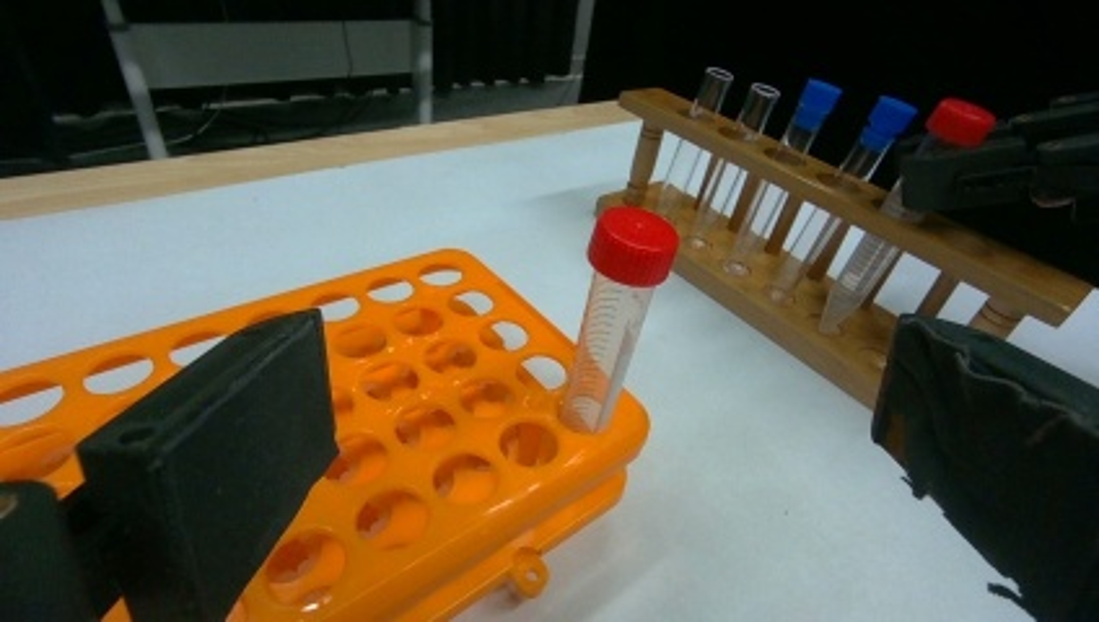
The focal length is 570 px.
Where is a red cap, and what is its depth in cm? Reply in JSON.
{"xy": [636, 239], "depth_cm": 13.4}
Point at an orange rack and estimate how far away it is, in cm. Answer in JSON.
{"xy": [462, 483], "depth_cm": 16.3}
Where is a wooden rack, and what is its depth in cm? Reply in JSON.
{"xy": [1032, 291], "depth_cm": 21.3}
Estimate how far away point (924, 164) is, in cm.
22.5
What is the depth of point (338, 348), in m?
0.194
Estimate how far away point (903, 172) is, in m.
0.232
